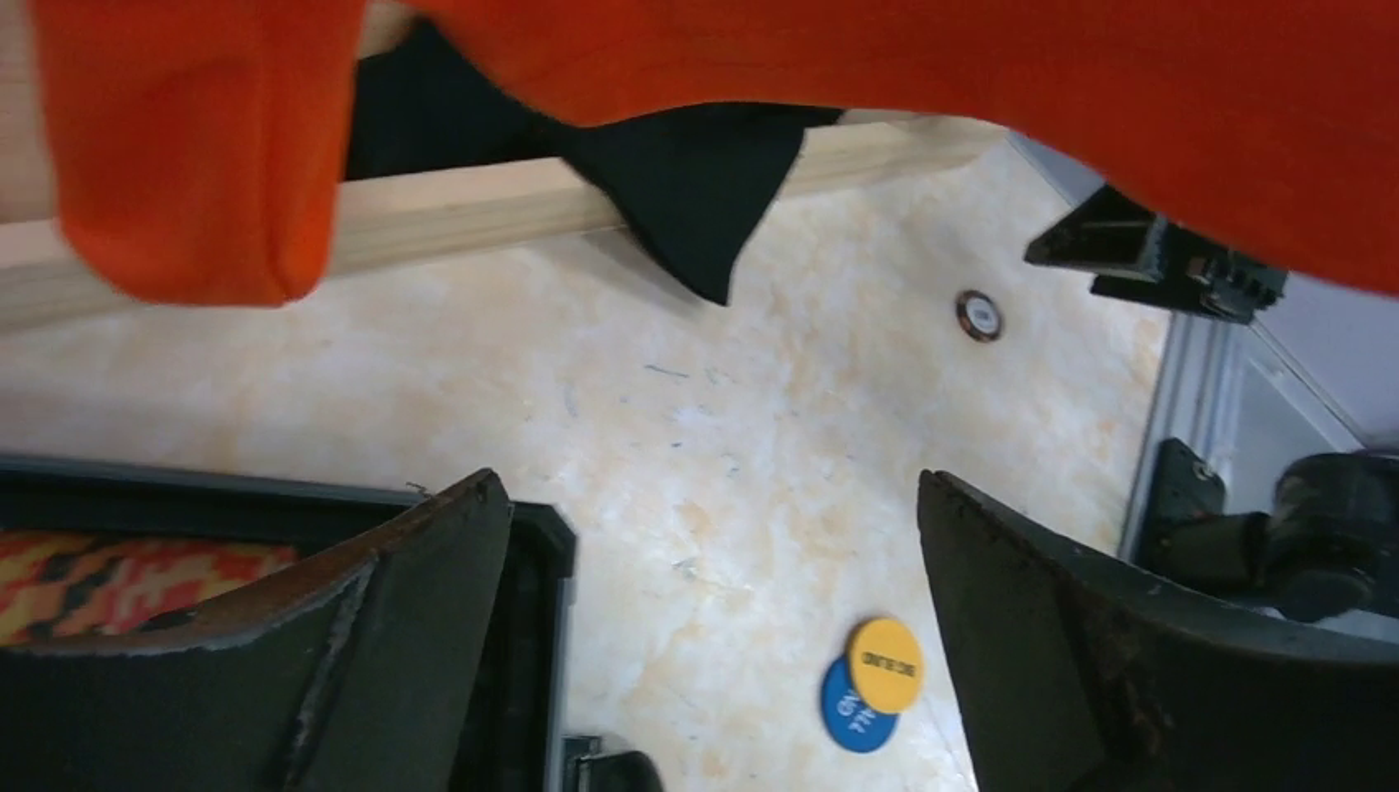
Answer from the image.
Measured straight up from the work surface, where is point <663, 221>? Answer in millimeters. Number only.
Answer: 47
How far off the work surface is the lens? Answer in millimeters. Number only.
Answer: 324
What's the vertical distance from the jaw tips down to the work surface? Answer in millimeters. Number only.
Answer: 192
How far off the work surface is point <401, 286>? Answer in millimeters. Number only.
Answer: 0
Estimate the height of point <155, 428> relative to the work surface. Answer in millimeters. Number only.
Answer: 0
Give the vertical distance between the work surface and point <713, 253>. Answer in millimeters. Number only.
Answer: 33
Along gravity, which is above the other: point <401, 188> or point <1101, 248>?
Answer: point <1101, 248>
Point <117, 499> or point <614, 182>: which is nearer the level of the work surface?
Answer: point <117, 499>
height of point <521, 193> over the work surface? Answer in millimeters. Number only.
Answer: 52
